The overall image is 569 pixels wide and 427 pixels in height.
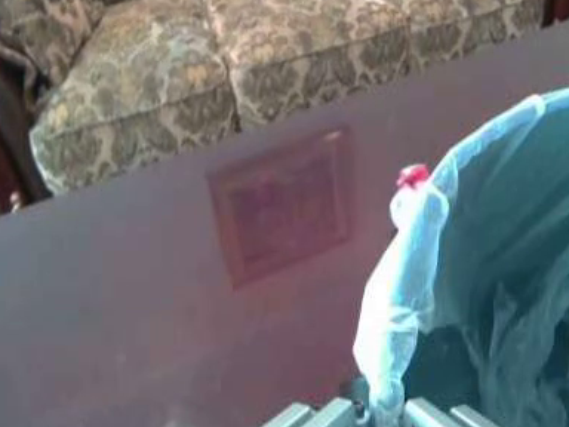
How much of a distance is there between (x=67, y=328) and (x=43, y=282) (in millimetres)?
113

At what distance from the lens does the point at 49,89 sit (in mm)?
1404

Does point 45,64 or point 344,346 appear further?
point 45,64

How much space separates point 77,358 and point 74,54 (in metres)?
0.955

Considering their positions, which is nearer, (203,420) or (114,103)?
(203,420)

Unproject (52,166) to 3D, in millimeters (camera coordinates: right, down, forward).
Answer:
(-609, -92, 1371)

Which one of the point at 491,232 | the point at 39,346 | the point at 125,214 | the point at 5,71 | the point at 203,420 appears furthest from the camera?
the point at 5,71

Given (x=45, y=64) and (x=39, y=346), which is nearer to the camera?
(x=39, y=346)

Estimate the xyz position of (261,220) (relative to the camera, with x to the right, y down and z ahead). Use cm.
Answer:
(-3.8, 0.9, 86.9)

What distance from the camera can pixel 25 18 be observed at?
1.379 m

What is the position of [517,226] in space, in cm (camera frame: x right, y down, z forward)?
(12.5, 0.5, 24.6)

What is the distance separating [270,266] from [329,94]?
0.748 meters

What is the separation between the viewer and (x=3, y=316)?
813mm

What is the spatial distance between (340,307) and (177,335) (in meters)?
0.240

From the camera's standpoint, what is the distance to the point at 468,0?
4.938 feet

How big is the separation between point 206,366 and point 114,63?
0.970m

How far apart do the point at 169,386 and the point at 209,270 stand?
0.175 m

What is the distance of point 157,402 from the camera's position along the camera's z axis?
65.7 centimetres

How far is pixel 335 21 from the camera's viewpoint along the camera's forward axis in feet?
4.775

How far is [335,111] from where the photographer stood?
1.060 metres

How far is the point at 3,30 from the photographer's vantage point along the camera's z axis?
4.473 feet

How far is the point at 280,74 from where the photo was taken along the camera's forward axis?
1.411m

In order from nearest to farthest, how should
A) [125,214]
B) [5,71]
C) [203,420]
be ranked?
[203,420] → [125,214] → [5,71]
